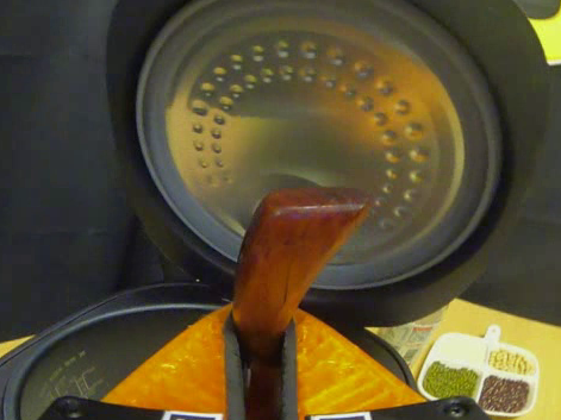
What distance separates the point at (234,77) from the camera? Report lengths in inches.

6.8 inches

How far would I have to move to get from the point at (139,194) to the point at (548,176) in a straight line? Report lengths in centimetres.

62.0 centimetres

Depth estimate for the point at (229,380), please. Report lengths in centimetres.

9.7 centimetres

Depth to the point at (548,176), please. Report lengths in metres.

0.531 metres

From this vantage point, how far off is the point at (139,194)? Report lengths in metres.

0.229 metres

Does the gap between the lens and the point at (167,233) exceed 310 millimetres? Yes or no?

No

